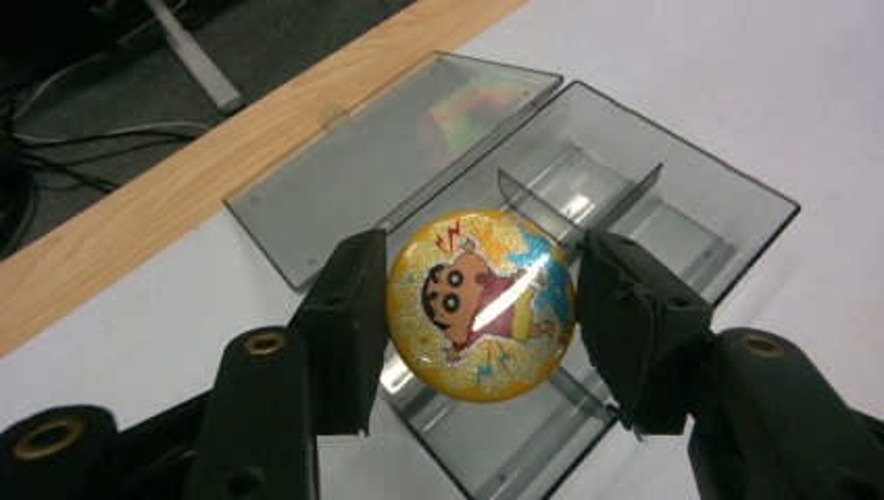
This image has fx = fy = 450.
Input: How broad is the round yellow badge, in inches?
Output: 1.5 inches
